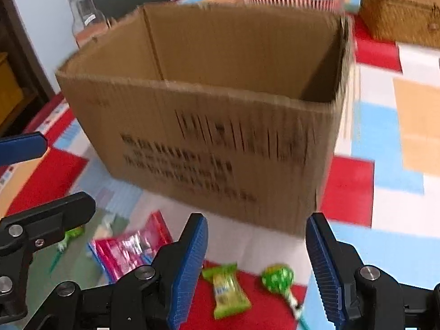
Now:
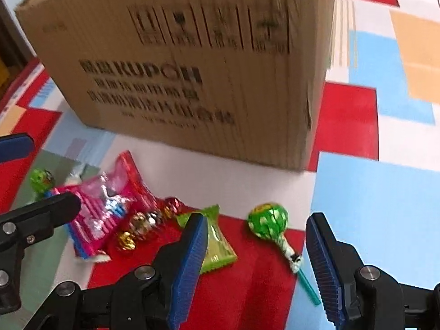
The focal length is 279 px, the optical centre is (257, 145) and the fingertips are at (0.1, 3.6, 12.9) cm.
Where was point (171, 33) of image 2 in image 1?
[211, 136]
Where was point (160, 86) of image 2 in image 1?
[194, 167]
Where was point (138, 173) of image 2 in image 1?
[168, 231]
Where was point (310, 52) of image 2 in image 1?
[321, 164]
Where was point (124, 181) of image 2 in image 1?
[155, 236]
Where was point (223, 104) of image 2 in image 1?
[247, 188]
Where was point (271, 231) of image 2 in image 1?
[279, 287]
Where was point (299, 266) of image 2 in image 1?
[301, 313]
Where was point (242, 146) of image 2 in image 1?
[258, 216]
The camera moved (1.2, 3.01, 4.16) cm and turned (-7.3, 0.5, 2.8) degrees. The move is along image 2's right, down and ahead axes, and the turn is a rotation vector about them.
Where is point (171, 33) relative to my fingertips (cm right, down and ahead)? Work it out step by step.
In image 1: (211, 136)
Lens distortion: too large to triangulate
Depth by eye ≈ 12.4 cm
Right of the camera ≈ -4.2 cm
Down from the camera ≈ -5.5 cm
Offset = (right, down, depth) - fingertips = (-4.2, -5.5, 12.4) - (0.1, 3.6, 12.9) = (-4.3, -9.1, -0.5) cm
Between the fingers? no
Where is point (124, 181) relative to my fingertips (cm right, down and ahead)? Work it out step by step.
In image 1: (155, 236)
Lens distortion: too large to triangulate
Depth by eye ≈ 19.0 cm
Right of the camera ≈ -9.9 cm
Down from the camera ≈ 2.7 cm
Offset = (right, down, depth) - fingertips = (-9.9, 2.7, 19.0) - (0.1, 3.6, 12.9) = (-10.0, -0.9, 6.1) cm
Between the fingers? no
